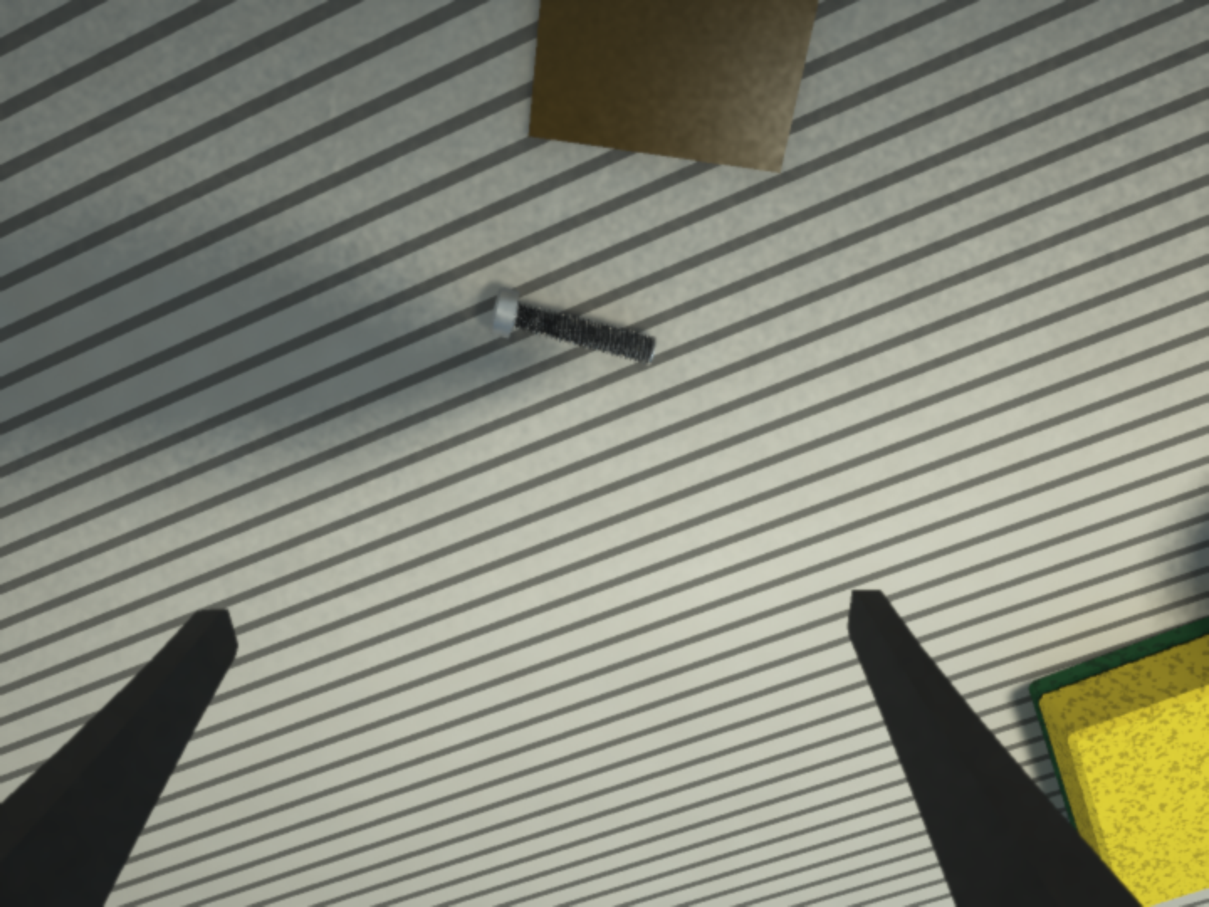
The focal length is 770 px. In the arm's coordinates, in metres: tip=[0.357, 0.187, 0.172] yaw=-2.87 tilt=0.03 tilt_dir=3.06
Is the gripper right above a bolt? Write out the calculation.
Bolt: pixel (568, 328)
Where the gripper would land: (554, 365)
Gap right in the image ≈ 0.005 m
Gap up in the image ≈ 0.013 m
Image right, in the arm's axes = (cos(yaw), sin(yaw)) = (cos(-2.87), sin(-2.87)) = (-0.963, -0.268)
Image up, in the arm's axes = (-sin(yaw), cos(yaw)) = (0.268, -0.963)
Move = gap right * image right + gap up * image up = 0.005 * (-0.963, -0.268) + 0.013 * (0.268, -0.963) = (-0.001, -0.014) m
New position = tip + move = (0.357, 0.187) + (-0.001, -0.014) = (0.356, 0.173) m
Length of the move = sqrt((-0.001)^2 + (-0.014)^2) = 0.014 m
Lined up (within 0.02 m)? 0.014 < 0.02, so yes
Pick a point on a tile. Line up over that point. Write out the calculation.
Tile: pixel (672, 76)
Where the gripper would land: (554, 365)
Gap right in the image ≈ 0.031 m
Gap up in the image ≈ 0.071 m
Image right, in the arm's axes = (cos(yaw), sin(yaw)) = (cos(-2.87), sin(-2.87)) = (-0.963, -0.268)
Image up, in the arm's axes = (-sin(yaw), cos(yaw)) = (0.268, -0.963)
Move = gap right * image right + gap up * image up = 0.031 * (-0.963, -0.268) + 0.071 * (0.268, -0.963) = (-0.011, -0.077) m
New position = tip + move = (0.357, 0.187) + (-0.011, -0.077) = (0.346, 0.110) m
Length of the move = sqrt((-0.011)^2 + (-0.077)^2) = 0.078 m
Lined up before moving (within 0.02 m)? 0.078 >= 0.02, so no
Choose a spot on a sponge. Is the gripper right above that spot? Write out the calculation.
Sponge: pixel (1137, 758)
Where the gripper would land: (554, 365)
Gap right in the image ≈ 0.182 m
Gap up in the image ≈ -0.132 m
Image right, in the arm's axes = (cos(yaw), sin(yaw)) = (cos(-2.87), sin(-2.87)) = (-0.963, -0.268)
Image up, in the arm's axes = (-sin(yaw), cos(yaw)) = (0.268, -0.963)
Move = gap right * image right + gap up * image up = 0.182 * (-0.963, -0.268) + (-0.132) * (0.268, -0.963) = (-0.211, 0.078) m
New position = tip + move = (0.357, 0.187) + (-0.211, 0.078) = (0.146, 0.265) m
Length of the move = sqrt((-0.211)^2 + 0.078^2) = 0.225 m
Lined up (within 0.02 m)? 0.225 >= 0.02, so no
